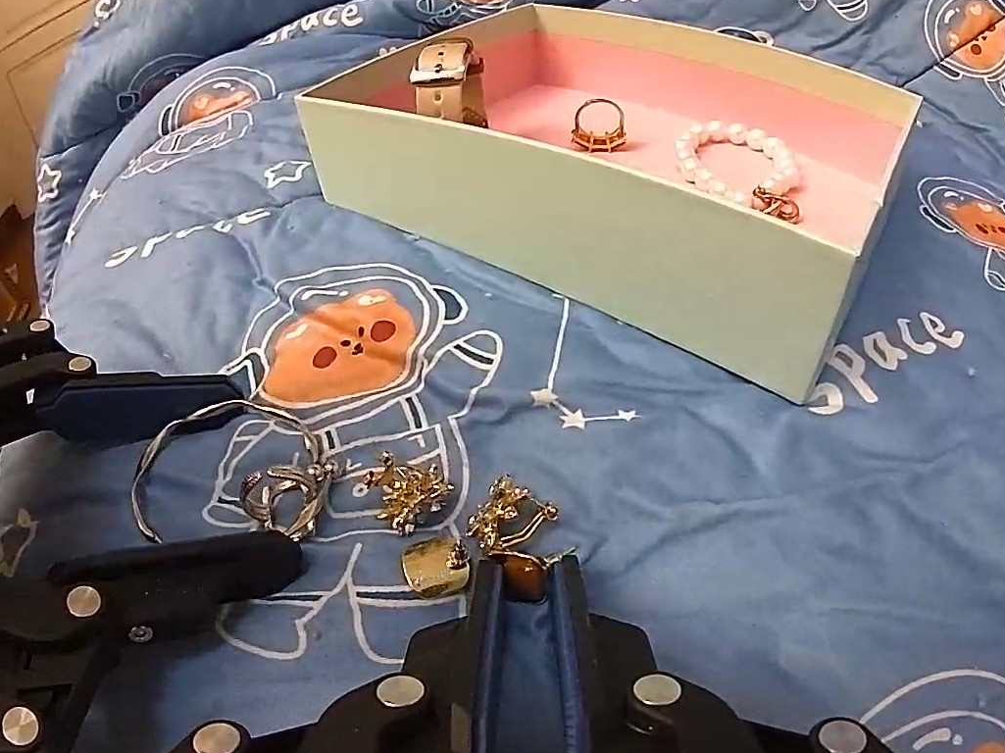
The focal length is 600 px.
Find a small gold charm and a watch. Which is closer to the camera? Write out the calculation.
Small gold charm: at (415, 492), depth: about 13.1 cm
Watch: at (447, 72), depth: about 17.7 cm
Depths: 13.1 < 17.7
Closer: small gold charm
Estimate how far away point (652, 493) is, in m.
0.130
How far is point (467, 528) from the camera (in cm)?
12.7
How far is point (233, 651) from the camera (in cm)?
10.6
